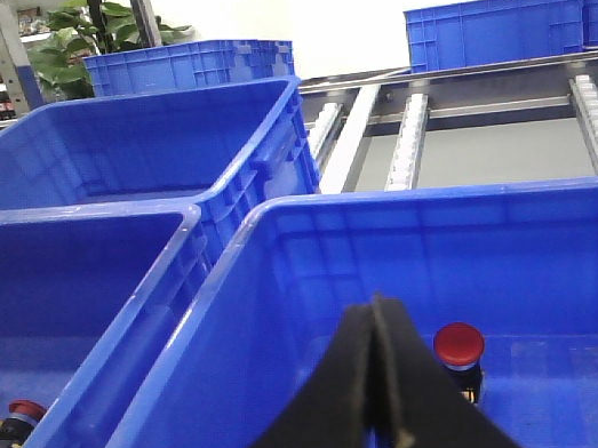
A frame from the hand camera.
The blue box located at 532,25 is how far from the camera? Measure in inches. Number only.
55.0
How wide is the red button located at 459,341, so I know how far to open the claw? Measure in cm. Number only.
3.8
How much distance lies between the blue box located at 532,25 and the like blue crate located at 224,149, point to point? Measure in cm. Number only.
90.0
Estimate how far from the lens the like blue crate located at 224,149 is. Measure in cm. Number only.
85.2
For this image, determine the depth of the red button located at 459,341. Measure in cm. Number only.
43.2
